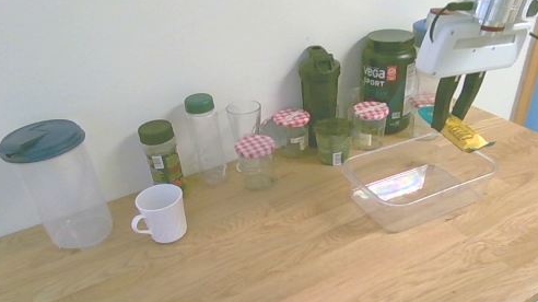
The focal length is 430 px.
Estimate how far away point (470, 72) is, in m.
0.667
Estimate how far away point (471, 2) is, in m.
0.573
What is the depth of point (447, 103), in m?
0.660
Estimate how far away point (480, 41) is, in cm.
61.0
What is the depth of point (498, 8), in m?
0.562
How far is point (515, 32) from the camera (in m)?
0.639
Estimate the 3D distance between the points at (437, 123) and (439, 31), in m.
0.163
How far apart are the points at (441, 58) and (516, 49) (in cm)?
16.6
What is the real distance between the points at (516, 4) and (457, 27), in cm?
8.0
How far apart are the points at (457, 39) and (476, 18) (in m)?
0.039
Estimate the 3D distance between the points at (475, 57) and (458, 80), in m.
0.038
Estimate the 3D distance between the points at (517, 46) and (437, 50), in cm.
17.5
